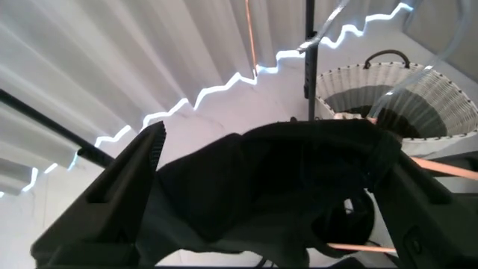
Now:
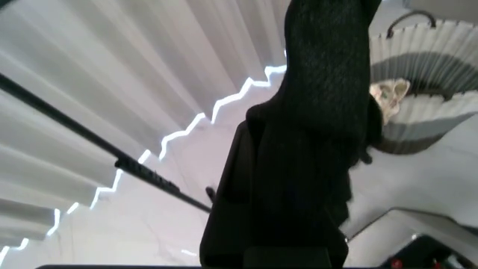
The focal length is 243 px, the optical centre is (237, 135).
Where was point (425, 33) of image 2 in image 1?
[399, 70]
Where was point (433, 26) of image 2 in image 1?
[407, 67]
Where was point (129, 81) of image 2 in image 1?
[115, 60]
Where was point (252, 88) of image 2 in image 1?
[238, 83]
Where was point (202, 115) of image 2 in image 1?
[186, 100]
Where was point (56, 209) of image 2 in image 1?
[34, 168]
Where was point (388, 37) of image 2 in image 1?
[365, 68]
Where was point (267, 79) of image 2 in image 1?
[253, 78]
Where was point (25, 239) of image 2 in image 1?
[0, 192]
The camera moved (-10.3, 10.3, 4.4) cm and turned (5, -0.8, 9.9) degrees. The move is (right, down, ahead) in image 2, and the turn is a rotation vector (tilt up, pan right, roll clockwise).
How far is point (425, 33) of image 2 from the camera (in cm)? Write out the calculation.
Same point in image 1: (399, 70)
Lens distortion: small
Without the rotation = (399, 70) rotated by (-5, 0.8, -9.9) degrees = (388, 65)
Parallax in x = 388 - 425 = -37 px
Pixels from centre = 388 - 237 = 151 px
Depth = (focal length · move right - pixels from centre · move ahead) / parallax = (243 · (-10.3) - 151 · 4.4) / (-37) = (-2502.9 - 664.4) / (-37) = -3167.3 / (-37) = 85.6 cm
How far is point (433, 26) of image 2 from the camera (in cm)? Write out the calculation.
Same point in image 1: (407, 67)
Lens distortion: small
Without the rotation = (407, 67) rotated by (-5, 0.8, -9.9) degrees = (395, 61)
Parallax in x = 395 - 433 = -38 px
Pixels from centre = 395 - 237 = 158 px
Depth = (focal length · move right - pixels from centre · move ahead) / parallax = (243 · (-10.3) - 158 · 4.4) / (-38) = (-2502.9 - 695.2) / (-38) = -3198.1 / (-38) = 84.2 cm
